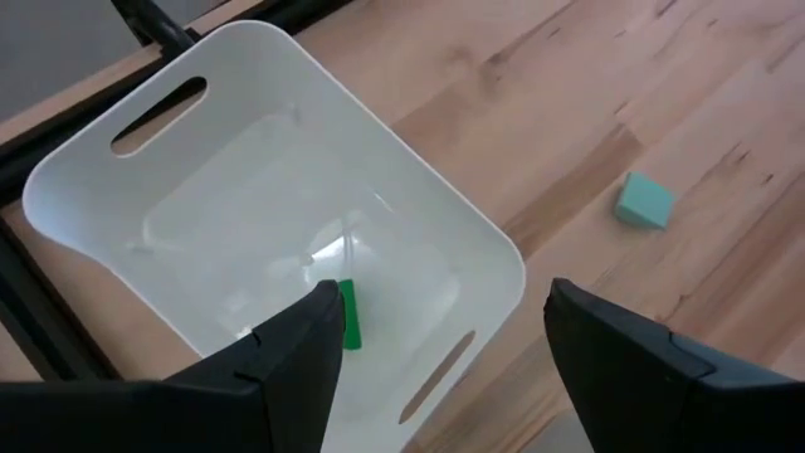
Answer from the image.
If the green block at (354, 341) and the teal block at (644, 206) traded places, would the green block at (354, 341) end up to the right or left of the teal block at (644, 206)? -> Right.
To keep clear of the green block at (354, 341), should the operator jog the gripper to the right or left, as seen in the camera image? -> Right.
Which side of the teal block at (644, 206) would you tap to send it toward the middle of the picture, right or left? -> Right.
